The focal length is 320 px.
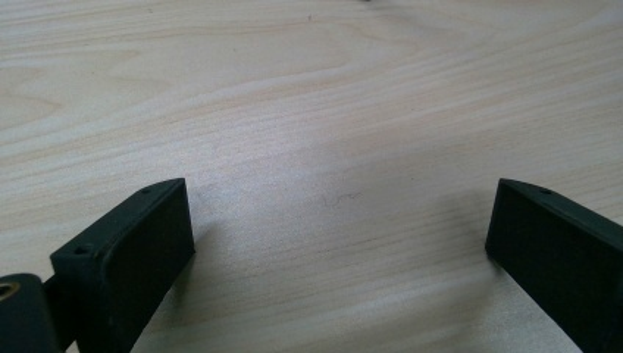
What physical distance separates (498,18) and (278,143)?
5.24 inches

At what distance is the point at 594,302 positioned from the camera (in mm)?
63

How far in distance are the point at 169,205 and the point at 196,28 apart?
0.369 feet

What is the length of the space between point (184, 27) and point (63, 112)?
67 millimetres

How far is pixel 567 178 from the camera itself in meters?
0.120

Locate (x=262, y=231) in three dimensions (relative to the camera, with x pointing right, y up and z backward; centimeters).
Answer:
(-1.7, -1.9, -10.9)

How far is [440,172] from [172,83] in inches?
4.65

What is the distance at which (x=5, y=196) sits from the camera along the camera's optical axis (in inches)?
4.49

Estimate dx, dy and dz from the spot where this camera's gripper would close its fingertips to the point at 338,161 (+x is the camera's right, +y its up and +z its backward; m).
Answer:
(0.001, 0.013, -0.009)

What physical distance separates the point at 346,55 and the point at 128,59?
100 millimetres

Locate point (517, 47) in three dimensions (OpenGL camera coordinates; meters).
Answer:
(0.099, 0.062, -0.152)

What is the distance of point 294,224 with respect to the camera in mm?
110

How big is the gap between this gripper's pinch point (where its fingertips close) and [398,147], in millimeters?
33

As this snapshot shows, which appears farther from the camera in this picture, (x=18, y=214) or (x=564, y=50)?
(x=564, y=50)

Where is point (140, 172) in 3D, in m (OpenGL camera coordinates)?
(-0.064, 0.002, -0.119)

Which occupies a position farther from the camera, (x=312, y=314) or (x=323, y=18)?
(x=323, y=18)

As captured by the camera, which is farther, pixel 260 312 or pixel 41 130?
pixel 41 130

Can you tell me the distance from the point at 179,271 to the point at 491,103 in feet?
0.447

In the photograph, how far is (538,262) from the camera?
0.076m

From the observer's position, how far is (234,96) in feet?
0.447

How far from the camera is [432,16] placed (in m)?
0.161

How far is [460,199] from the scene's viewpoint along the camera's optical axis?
0.115 m

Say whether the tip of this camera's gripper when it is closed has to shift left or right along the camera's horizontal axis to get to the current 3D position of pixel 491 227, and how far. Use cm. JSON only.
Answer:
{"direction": "right", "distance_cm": 4.3}

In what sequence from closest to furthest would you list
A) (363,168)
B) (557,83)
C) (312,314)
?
(312,314)
(363,168)
(557,83)

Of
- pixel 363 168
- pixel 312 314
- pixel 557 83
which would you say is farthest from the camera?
pixel 557 83

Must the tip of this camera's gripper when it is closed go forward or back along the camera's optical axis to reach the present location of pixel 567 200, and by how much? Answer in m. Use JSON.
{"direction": "back", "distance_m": 0.038}

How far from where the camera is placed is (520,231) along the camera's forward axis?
0.262 feet
